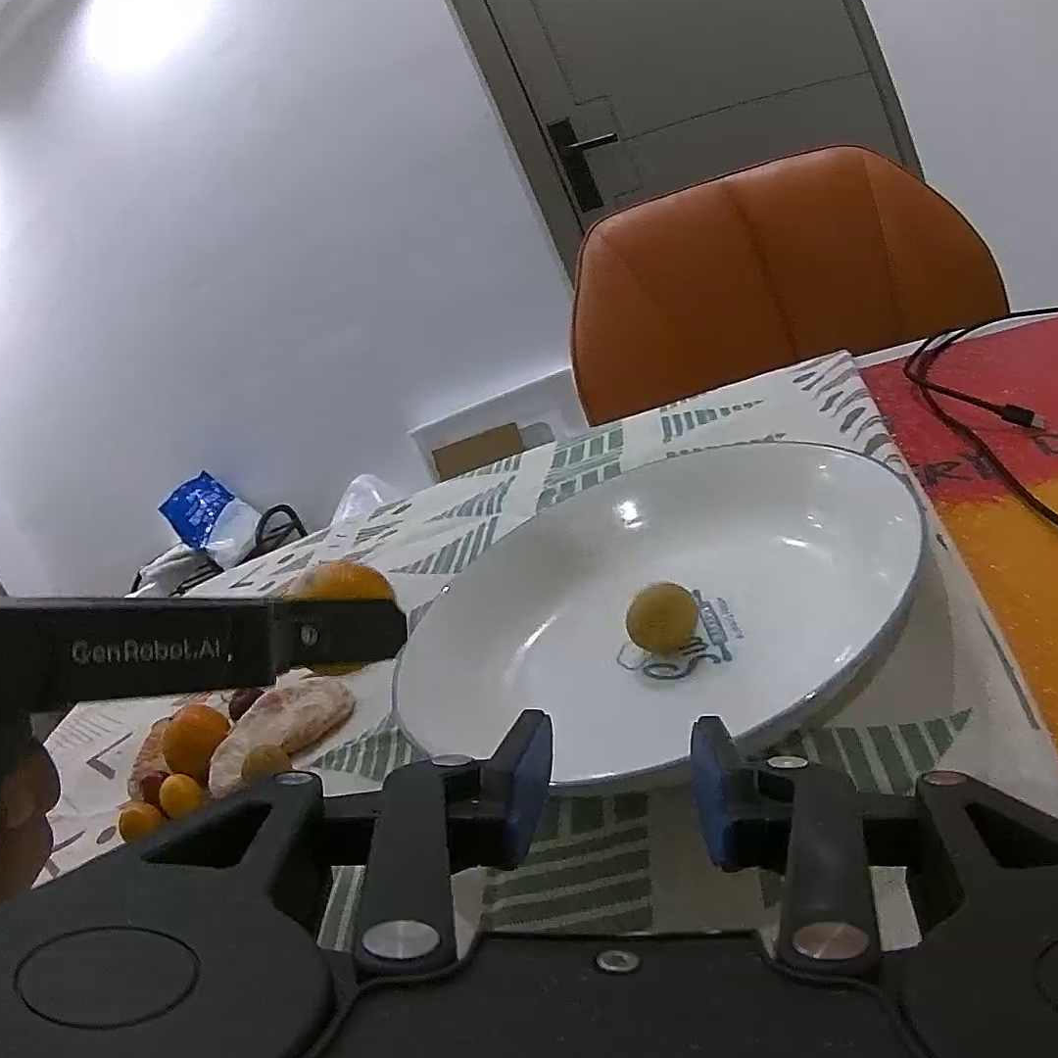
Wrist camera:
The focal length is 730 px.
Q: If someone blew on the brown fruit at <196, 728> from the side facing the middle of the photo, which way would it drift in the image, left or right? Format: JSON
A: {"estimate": "left"}
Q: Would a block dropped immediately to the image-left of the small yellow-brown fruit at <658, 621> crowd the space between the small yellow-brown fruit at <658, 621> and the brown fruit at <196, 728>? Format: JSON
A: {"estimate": "yes"}
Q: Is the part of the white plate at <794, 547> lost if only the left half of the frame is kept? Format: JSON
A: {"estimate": "yes"}
